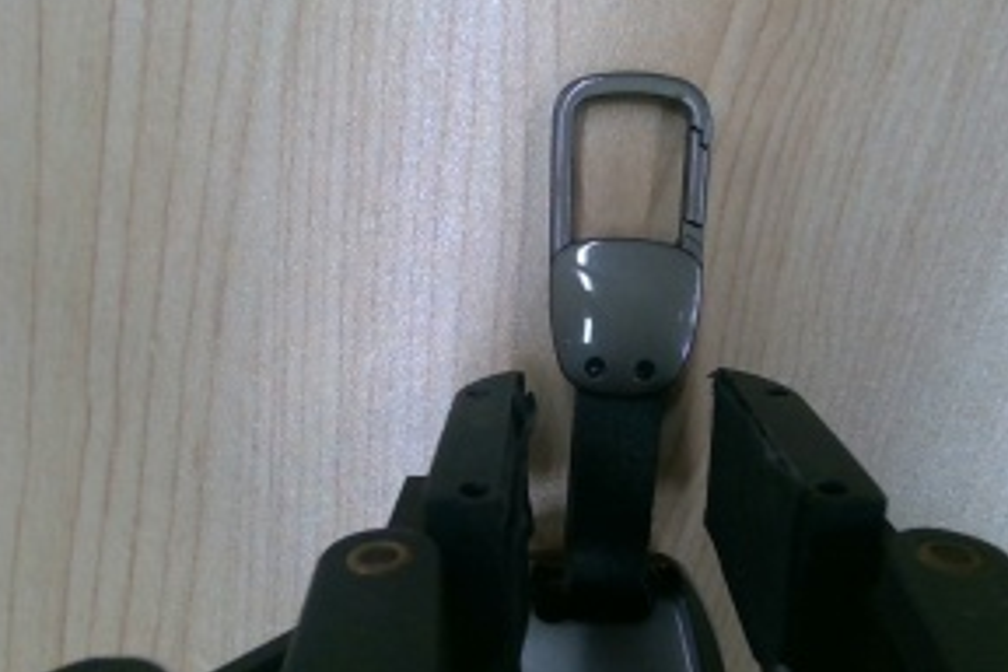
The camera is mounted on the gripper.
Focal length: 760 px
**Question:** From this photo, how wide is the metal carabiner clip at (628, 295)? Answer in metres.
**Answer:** About 0.021 m

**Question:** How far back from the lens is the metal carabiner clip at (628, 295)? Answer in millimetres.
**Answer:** About 88 mm

